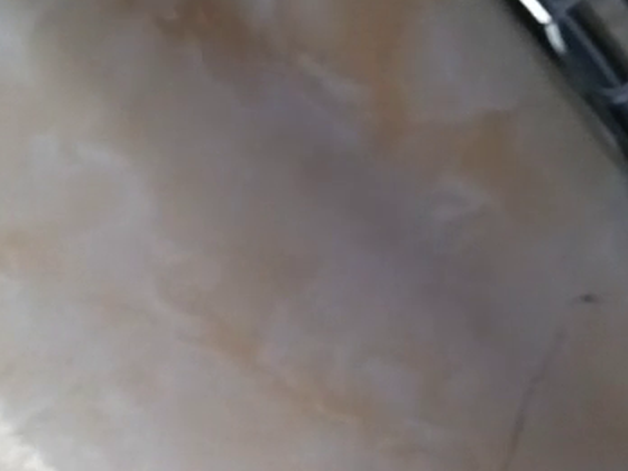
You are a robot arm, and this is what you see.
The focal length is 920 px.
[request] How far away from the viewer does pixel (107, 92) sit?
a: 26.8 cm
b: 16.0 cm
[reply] b
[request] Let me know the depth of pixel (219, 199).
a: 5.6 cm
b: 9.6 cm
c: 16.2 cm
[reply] c
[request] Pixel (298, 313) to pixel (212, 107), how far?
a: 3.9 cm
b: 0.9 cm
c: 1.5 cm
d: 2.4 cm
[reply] a
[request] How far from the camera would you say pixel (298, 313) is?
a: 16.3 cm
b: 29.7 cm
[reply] a
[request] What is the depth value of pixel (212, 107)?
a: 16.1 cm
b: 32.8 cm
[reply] a
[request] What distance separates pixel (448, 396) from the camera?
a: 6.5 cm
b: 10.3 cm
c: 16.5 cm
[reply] c
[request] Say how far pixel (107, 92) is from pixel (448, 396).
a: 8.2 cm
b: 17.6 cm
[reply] a
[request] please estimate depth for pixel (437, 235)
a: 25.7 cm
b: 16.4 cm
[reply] b
